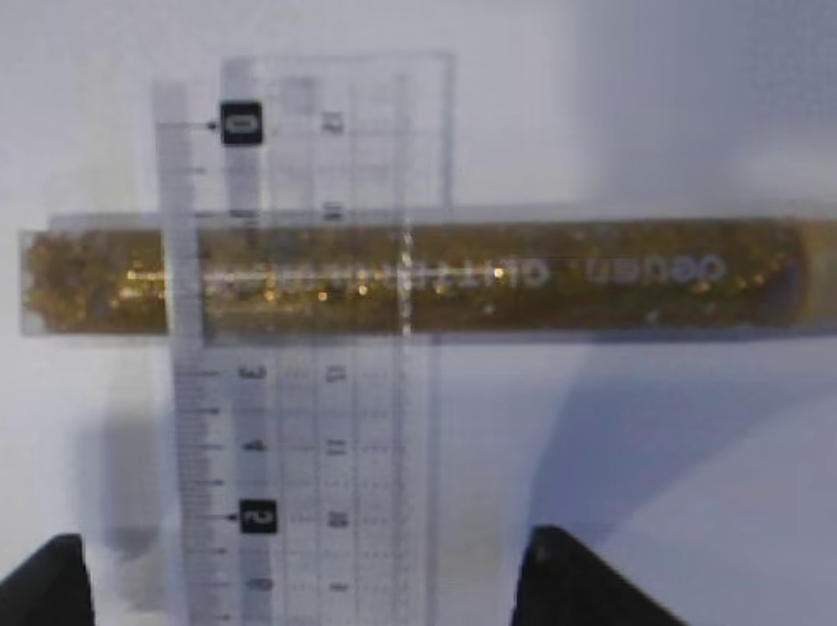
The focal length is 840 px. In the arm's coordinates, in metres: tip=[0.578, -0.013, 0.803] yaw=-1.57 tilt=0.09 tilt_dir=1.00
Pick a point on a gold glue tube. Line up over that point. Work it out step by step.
Gold glue tube: at (408, 277)
Going straight down, the gripper lands at: (299, 553)
Offset right in the picture ≈ 0.014 m
Offset up in the picture ≈ 0.041 m
Picture right, in the arm's axes = (cos(yaw), sin(yaw)) = (cos(-1.57), sin(-1.57)) = (0.001, -1.000)
Picture up, in the arm's axes = (-sin(yaw), cos(yaw)) = (1.000, 0.001)
Move = offset right * picture right + offset up * picture up = 0.014 * (0.001, -1.000) + 0.041 * (1.000, 0.001) = (0.041, -0.014) m
Goal = tip + move = (0.578, -0.013) + (0.041, -0.014) = (0.619, -0.027) m
Distance to move = sqrt(0.041^2 + (-0.014)^2) = 0.043 m
Lined up before moving (within 0.02 m)? 0.043 >= 0.02, so no
